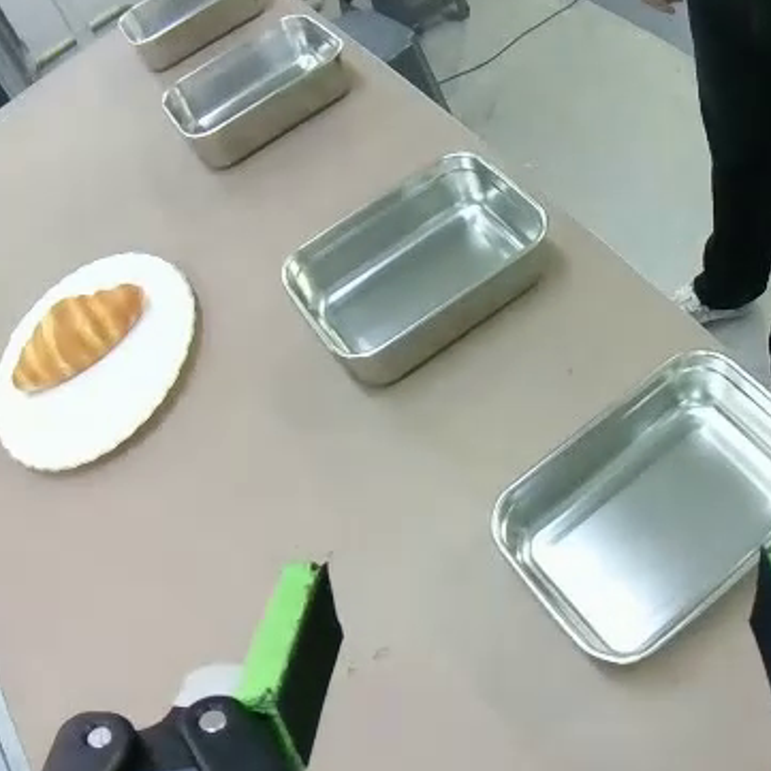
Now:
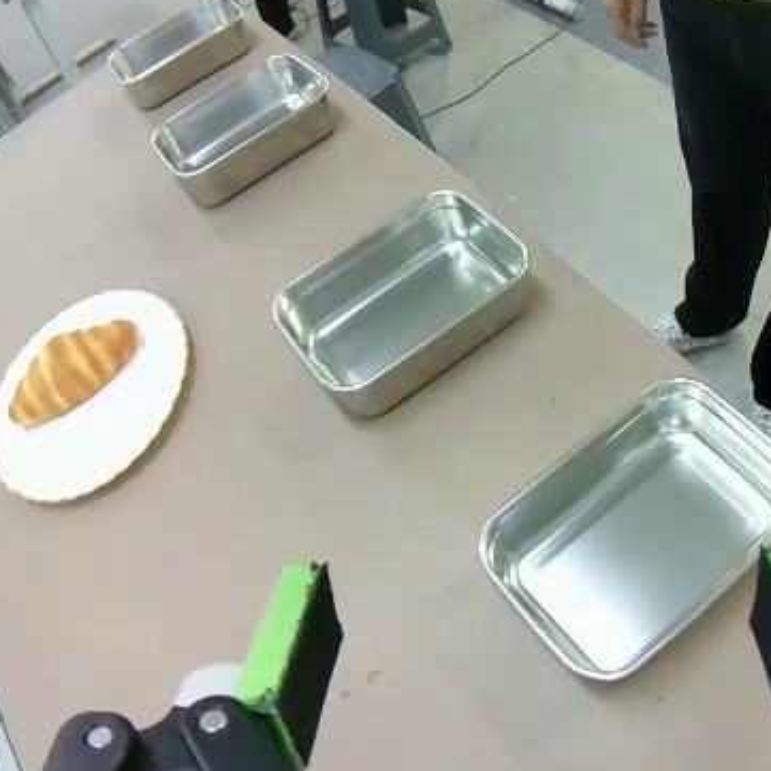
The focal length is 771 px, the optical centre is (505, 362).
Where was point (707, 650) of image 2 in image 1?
[726, 632]
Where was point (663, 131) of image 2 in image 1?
[683, 100]
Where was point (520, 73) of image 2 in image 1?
[538, 40]
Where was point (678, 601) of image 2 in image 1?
[697, 580]
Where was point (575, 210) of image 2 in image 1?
[593, 178]
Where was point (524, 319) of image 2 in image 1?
[541, 286]
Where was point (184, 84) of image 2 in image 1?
[196, 45]
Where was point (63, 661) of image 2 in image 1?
[63, 633]
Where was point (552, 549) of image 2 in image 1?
[566, 525]
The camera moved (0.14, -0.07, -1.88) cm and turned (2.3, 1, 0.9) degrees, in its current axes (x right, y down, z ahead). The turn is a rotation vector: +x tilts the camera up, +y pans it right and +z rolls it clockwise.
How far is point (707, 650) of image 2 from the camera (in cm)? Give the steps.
Match in image 1: (726, 632)
Lens distortion: too large to triangulate
Depth ≈ 44.6 cm
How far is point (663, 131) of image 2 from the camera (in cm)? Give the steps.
Match in image 1: (683, 100)
Lens distortion: too large to triangulate
Depth ≈ 207.6 cm
